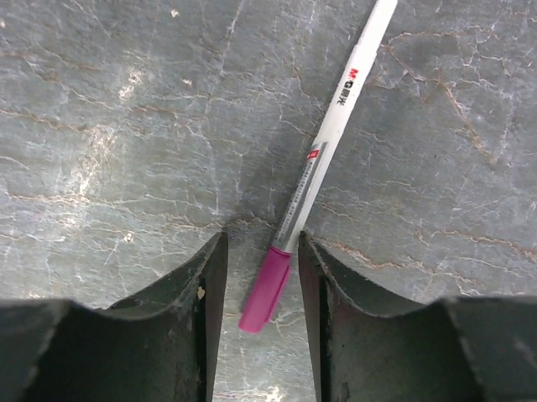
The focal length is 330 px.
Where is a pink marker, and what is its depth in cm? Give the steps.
Pixel: (273, 276)
Opposite edges: (306, 159), (327, 168)
Size in the image = sqrt((327 - 306)^2 + (168 - 159)^2) = 23 px
Physical size ≈ 1.0 cm
Distance = focal length * physical size / size in the image = 330 * 1.0 / 23 = 14.3 cm
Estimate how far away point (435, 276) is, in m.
0.172
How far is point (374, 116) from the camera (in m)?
0.148
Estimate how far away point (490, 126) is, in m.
0.156
